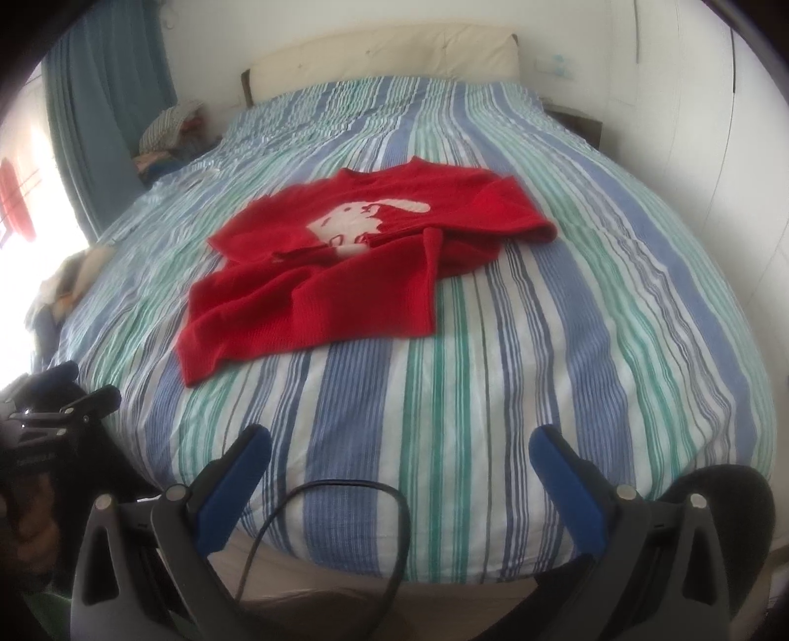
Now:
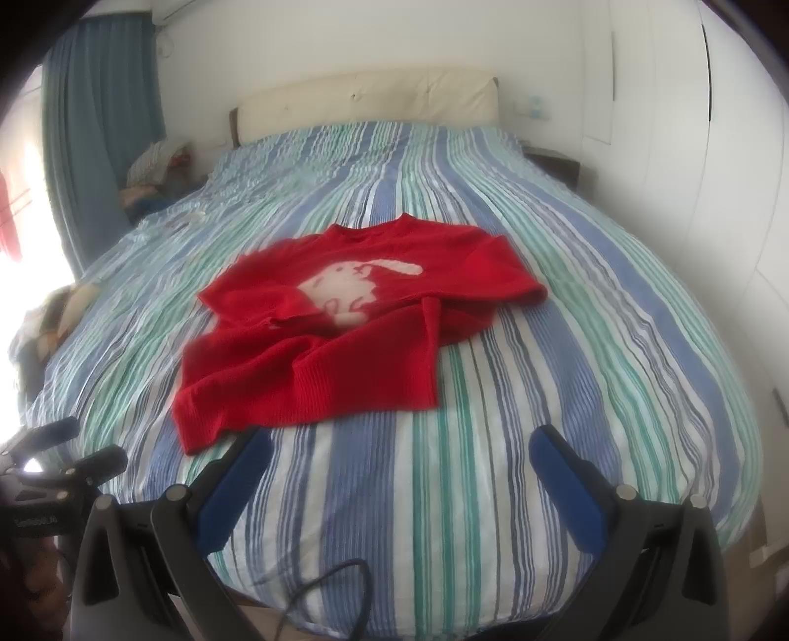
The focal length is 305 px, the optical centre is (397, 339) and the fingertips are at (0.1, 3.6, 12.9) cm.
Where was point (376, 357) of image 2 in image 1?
[374, 283]
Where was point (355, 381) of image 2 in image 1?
[352, 307]
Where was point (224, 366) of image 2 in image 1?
[227, 299]
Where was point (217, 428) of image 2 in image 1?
[217, 358]
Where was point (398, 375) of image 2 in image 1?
[396, 301]
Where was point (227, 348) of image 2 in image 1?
[232, 283]
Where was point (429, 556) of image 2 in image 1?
[416, 491]
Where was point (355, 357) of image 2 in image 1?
[353, 283]
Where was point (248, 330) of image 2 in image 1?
[253, 265]
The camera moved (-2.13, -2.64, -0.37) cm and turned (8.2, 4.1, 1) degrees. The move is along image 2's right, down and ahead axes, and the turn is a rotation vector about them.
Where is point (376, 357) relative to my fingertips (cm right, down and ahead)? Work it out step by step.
In image 1: (374, 283)
Lens distortion: small
With the camera's turn undone = (374, 283) rotated by (-8.2, -4.1, -1) degrees = (352, 328)
Shift in y = 328 − 357 = -29 px
Pixels from centre = 328 − 339 = -11 px
Depth = (focal length × move down − pixels from centre × move ahead) / shift = (305 × (-2.64) − (-11) × (-0.37)) / (-29) = (-805.2 − 4.07) / (-29) = -809.27 / (-29) = 27.9 cm
Right of the camera = (x − centre x) × depth / focal length = (376 − 397) × 27.9 / 305 = -1.9 cm
Down from the camera = (y − centre y) × depth / focal length = (357 − 339) × 27.9 / 305 = 1.6 cm
From the fingertips = (right, down, depth) − fingertips = (-1.9, 1.6, 27.9) − (0.1, 3.6, 12.9) = (-2.0, -2.0, 15.0) cm
Between the fingers? no
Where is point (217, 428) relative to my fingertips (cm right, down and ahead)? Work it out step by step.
In image 1: (217, 358)
Lens distortion: too large to triangulate
Depth ≈ 24.1 cm
Right of the camera ≈ -16.9 cm
Down from the camera ≈ 8.3 cm
From the fingertips = (right, down, depth) − fingertips = (-16.9, 8.3, 24.1) − (0.1, 3.6, 12.9) = (-17.0, 4.7, 11.2) cm
Between the fingers? no
